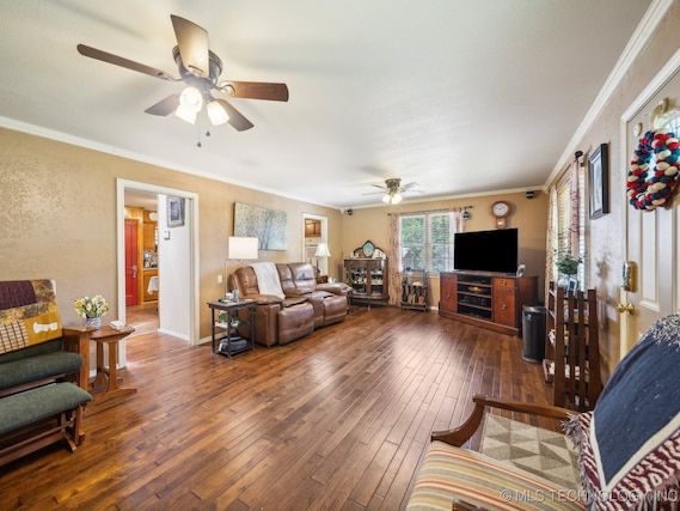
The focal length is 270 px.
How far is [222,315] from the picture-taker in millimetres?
3845

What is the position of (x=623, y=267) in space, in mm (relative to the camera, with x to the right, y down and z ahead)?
(1851, 78, 1798)

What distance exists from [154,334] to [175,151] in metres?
3.02

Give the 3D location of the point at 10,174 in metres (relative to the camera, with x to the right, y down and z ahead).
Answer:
(-3.07, -0.76, 2.43)

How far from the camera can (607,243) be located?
211 cm

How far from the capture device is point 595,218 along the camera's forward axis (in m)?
2.34

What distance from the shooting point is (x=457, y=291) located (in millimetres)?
5415

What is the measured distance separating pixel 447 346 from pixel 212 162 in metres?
4.18

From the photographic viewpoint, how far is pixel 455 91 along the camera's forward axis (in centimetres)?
207

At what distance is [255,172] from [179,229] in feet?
4.89

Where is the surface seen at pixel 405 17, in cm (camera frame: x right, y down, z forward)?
(34, -124, 140)

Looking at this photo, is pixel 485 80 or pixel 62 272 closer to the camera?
pixel 485 80

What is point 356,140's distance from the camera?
2.95 metres

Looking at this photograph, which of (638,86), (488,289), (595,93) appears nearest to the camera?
(638,86)

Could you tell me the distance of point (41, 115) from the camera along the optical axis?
7.69 ft

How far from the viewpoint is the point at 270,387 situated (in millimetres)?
2670

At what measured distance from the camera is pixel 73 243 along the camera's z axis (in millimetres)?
2810

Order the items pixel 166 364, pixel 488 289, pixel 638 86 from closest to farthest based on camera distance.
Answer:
pixel 638 86 → pixel 166 364 → pixel 488 289

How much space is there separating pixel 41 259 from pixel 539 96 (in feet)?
15.6

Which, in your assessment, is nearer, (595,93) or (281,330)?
(595,93)

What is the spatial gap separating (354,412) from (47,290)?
2.94 m

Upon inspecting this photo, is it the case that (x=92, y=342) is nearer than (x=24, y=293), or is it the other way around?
(x=24, y=293)

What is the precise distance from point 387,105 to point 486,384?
2839mm
